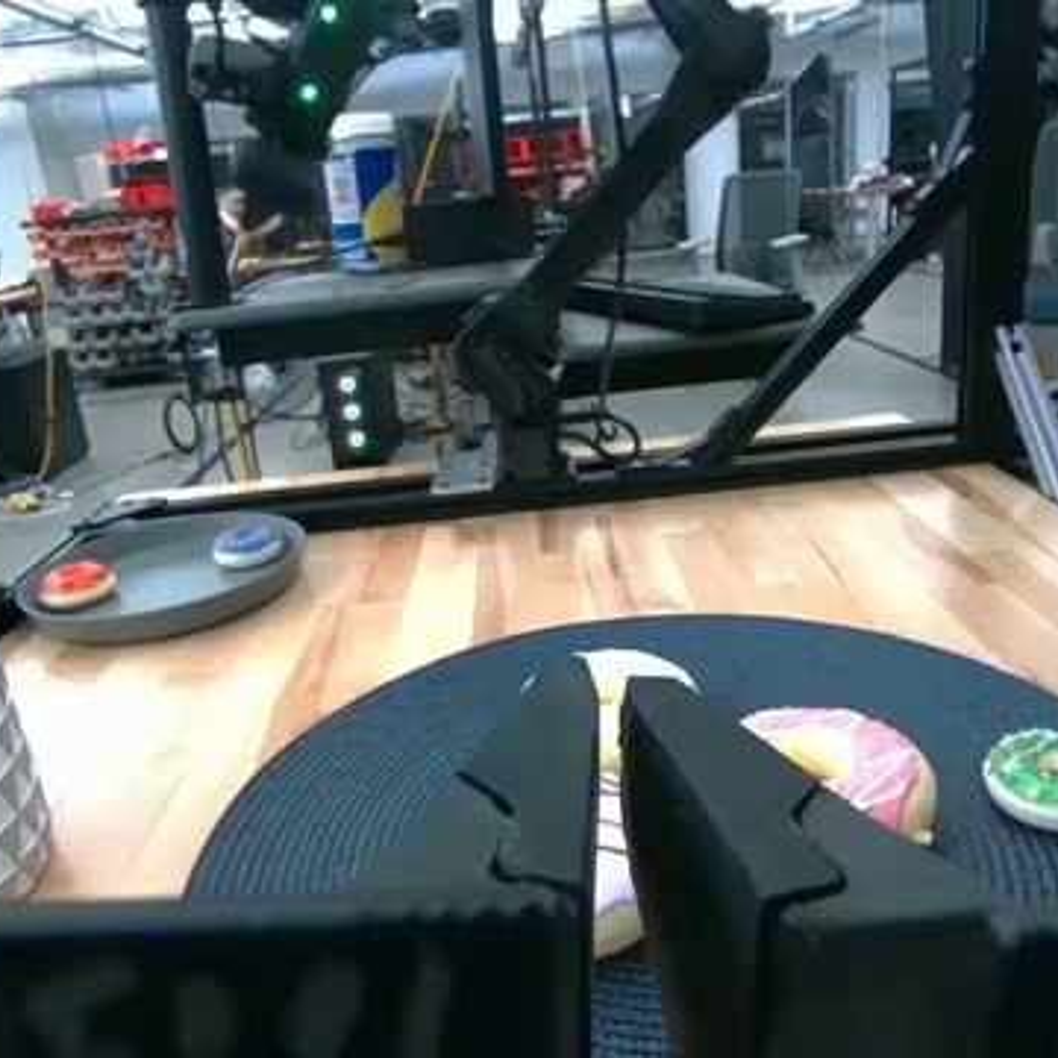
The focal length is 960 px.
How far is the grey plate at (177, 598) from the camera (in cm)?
62.1
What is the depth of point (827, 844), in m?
0.065
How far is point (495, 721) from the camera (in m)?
0.478
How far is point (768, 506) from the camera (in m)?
0.718
